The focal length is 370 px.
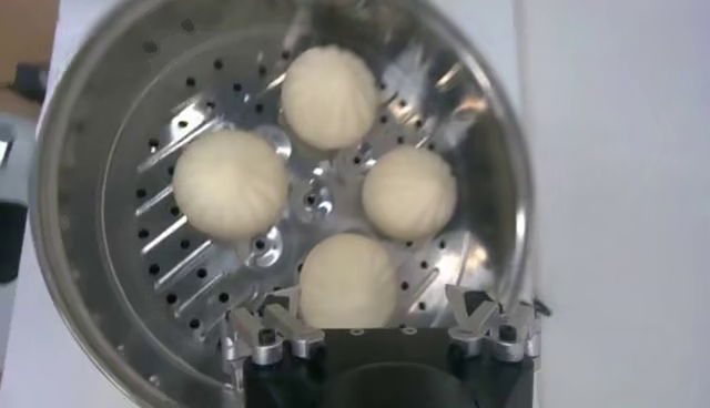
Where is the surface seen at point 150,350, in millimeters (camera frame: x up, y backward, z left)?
(-84, -218, 125)

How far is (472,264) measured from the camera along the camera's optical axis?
291mm

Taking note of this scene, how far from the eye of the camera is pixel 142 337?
8.67 inches

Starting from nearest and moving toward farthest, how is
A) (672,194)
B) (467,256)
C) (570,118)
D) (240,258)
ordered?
(240,258)
(467,256)
(672,194)
(570,118)

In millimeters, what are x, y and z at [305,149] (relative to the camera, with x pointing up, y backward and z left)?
(48, -286, 41)

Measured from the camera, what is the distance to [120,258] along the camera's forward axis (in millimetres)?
235

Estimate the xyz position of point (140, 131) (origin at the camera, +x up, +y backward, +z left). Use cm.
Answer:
(5.6, -25.3, 15.2)

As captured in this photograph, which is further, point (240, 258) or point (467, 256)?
point (467, 256)

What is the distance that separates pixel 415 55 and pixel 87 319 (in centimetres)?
26.9

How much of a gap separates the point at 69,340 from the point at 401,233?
13.27 inches

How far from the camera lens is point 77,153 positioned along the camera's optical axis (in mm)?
203

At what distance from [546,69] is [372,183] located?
0.430m

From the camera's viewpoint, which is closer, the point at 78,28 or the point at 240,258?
the point at 240,258

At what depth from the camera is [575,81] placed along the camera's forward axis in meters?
0.491

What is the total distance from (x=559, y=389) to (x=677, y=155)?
0.318 m

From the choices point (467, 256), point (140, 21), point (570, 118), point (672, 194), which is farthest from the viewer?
point (570, 118)

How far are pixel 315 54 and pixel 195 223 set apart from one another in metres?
0.140

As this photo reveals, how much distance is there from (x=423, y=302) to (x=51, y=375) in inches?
13.86

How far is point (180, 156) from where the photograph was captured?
26.0 centimetres

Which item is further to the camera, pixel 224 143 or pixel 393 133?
pixel 393 133

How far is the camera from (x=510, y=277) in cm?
25.0

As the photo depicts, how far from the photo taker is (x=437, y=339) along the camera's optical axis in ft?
0.520

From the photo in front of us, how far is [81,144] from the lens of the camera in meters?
0.209
